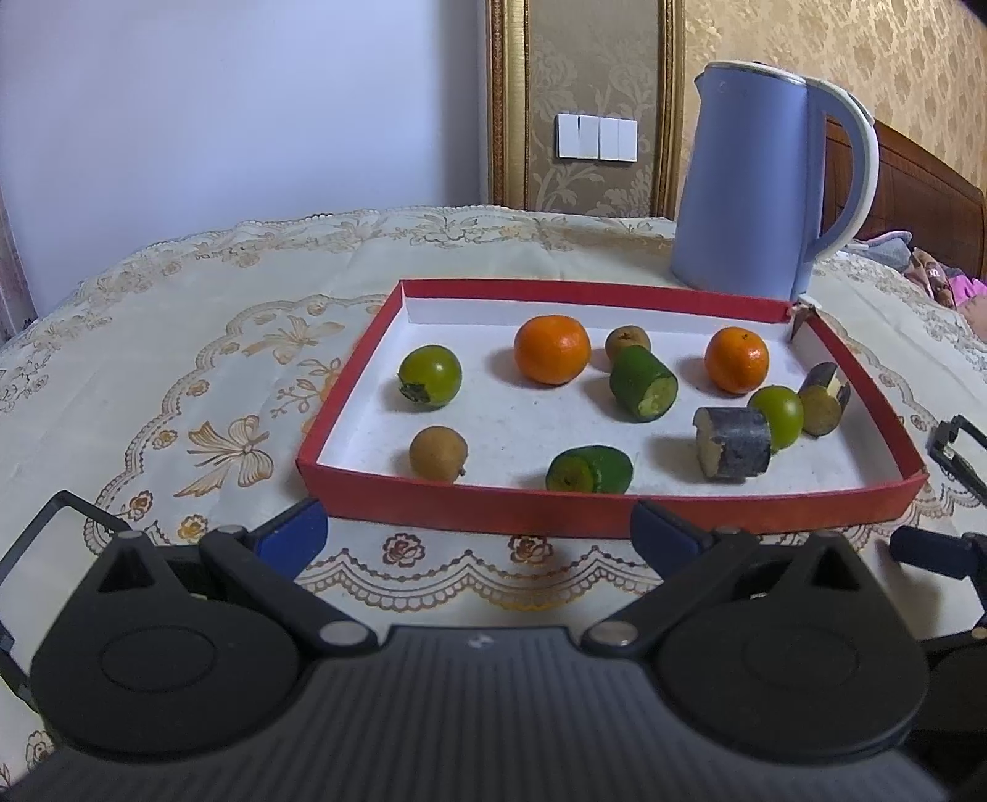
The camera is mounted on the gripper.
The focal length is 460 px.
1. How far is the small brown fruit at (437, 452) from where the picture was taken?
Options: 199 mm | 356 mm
199 mm
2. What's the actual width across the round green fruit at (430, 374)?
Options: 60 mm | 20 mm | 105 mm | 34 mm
34 mm
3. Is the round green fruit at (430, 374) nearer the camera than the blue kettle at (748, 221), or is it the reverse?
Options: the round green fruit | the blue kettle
the round green fruit
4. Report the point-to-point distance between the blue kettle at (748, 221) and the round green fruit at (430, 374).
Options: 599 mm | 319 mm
319 mm
